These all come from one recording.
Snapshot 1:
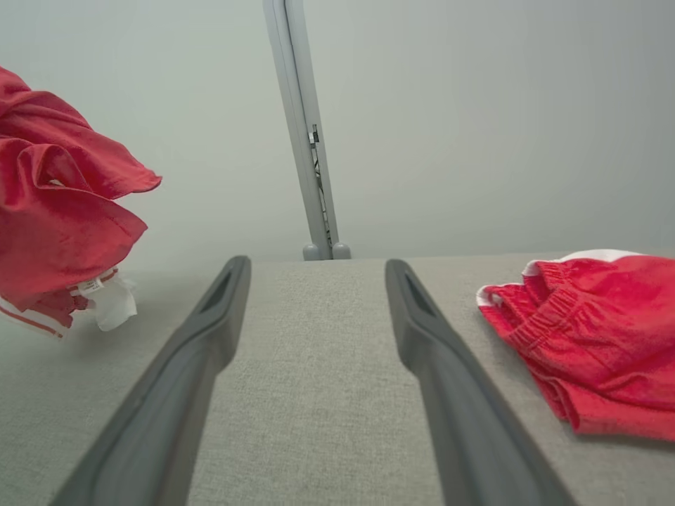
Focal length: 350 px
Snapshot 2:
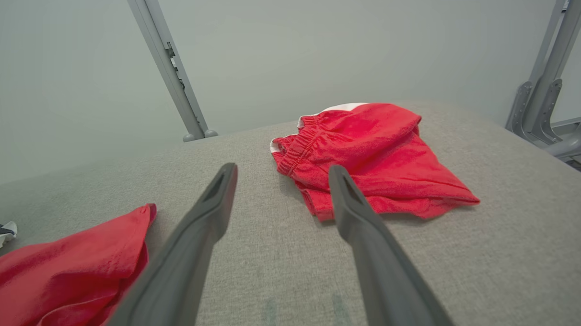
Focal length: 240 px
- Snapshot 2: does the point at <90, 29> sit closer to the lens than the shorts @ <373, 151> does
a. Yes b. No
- b
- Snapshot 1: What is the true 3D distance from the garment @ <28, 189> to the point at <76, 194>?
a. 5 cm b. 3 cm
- b
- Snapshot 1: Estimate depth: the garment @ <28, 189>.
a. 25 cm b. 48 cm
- a
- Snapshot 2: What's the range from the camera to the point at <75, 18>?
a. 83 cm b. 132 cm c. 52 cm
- c
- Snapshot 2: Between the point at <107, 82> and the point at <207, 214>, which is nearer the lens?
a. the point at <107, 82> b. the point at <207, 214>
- b
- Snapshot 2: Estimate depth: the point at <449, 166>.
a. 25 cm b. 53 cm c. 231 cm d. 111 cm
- a
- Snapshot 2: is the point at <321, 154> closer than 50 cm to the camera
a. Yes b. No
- a
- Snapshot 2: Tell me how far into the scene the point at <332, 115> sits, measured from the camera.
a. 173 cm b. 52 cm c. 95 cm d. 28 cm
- d
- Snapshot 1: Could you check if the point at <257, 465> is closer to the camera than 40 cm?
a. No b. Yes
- b
